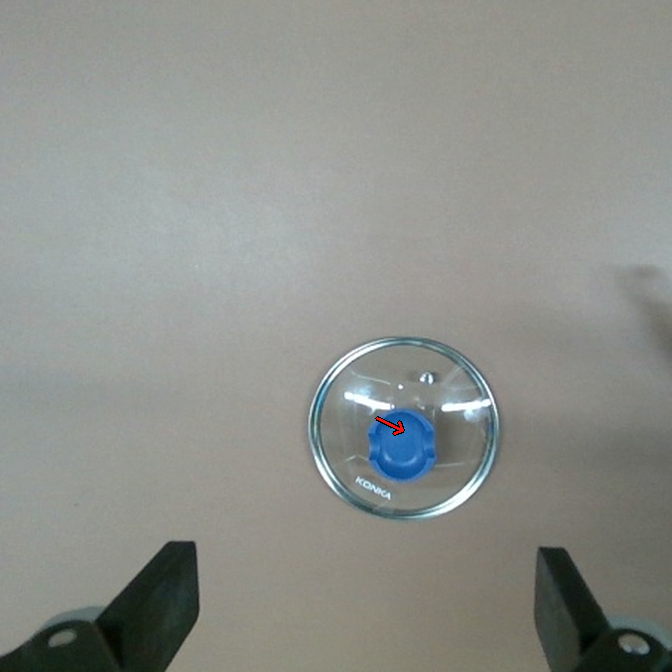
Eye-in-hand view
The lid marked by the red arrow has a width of 17.4cm.
